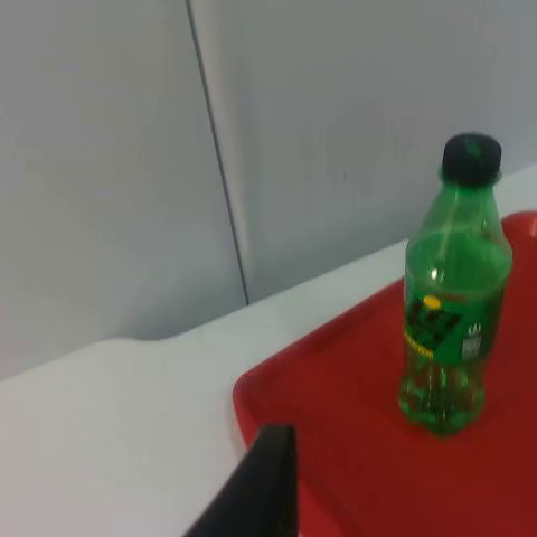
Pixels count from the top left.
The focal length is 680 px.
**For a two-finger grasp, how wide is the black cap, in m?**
roughly 0.03 m

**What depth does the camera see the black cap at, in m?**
roughly 0.35 m

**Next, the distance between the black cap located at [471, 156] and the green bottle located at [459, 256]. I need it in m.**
roughly 0.06 m

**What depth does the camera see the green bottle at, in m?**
roughly 0.39 m

